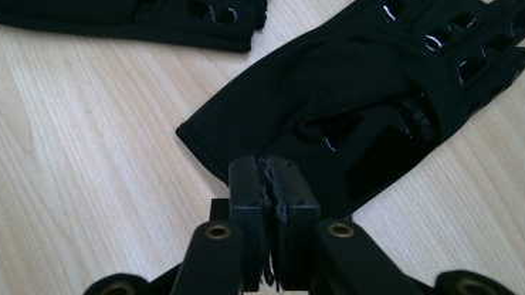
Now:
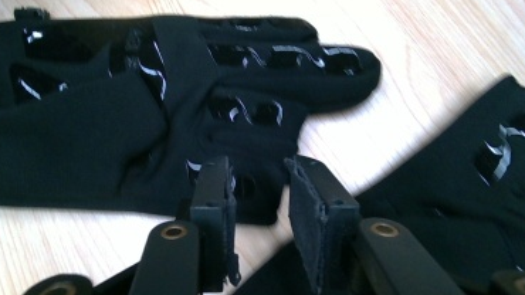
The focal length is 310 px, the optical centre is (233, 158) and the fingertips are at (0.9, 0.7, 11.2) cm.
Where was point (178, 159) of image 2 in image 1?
out of view
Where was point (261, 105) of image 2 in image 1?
out of view
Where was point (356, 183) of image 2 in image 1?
[304, 26]
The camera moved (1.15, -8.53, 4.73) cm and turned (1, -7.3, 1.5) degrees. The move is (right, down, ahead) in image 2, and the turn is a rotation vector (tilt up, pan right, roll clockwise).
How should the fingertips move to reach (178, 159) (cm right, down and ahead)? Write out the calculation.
Match in image 1: out of view, so can't triangulate
Depth ~ 12.3 cm
Right of the camera = (x - centre x) * depth / focal length = (178 - 233) * 12.3 / 310 = -2.2 cm
Down from the camera = (y - centre y) * depth / focal length = (159 - 158) * 12.3 / 310 = 0.0 cm
From the fingertips = (right, down, depth) - fingertips = (-2.2, 0.0, 12.3) - (0.9, 0.7, 11.2) = (-3.1, -0.7, 1.1) cm
Between the fingers? maybe
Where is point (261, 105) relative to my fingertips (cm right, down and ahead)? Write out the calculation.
Match in image 1: out of view, so can't triangulate
Depth ~ 13.4 cm
Right of the camera = (x - centre x) * depth / focal length = (261 - 233) * 13.4 / 310 = 1.2 cm
Down from the camera = (y - centre y) * depth / focal length = (105 - 158) * 13.4 / 310 = -2.3 cm
From the fingertips = (right, down, depth) - fingertips = (1.2, -2.3, 13.4) - (0.9, 0.7, 11.2) = (0.3, -3.0, 2.2) cm
Between the fingers? no
